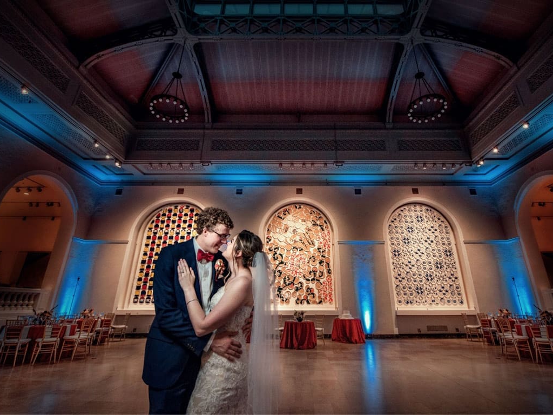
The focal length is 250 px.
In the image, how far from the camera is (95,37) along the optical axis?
19.0 ft

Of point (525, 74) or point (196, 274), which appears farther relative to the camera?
point (525, 74)

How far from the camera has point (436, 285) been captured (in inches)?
271

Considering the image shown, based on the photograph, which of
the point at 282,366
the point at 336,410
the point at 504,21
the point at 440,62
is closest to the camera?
the point at 336,410

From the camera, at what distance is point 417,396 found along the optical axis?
8.12 feet

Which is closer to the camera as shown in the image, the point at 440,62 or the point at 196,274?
the point at 196,274

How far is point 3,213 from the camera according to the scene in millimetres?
9300

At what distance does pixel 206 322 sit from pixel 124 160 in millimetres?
7363

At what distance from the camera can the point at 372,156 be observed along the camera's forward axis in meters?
6.86

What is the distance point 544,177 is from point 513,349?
13.2ft

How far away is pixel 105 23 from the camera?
564 cm

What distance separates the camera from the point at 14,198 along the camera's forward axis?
8645 millimetres

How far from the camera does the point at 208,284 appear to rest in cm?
140

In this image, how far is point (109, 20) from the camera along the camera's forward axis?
18.4ft

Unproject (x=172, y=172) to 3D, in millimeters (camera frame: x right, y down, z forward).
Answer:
(-3095, -1071, 7989)

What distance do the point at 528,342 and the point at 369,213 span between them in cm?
431

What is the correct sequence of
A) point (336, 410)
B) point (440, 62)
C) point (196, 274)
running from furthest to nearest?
point (440, 62)
point (336, 410)
point (196, 274)

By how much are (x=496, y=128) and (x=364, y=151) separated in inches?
121

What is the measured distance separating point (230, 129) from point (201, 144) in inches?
36.1

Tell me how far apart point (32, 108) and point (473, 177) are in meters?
11.0

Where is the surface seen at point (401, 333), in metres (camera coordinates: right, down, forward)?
(3.28, 3.27, 6.36)

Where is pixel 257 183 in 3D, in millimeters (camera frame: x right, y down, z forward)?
(-535, -753, 8052)

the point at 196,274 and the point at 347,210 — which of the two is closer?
the point at 196,274
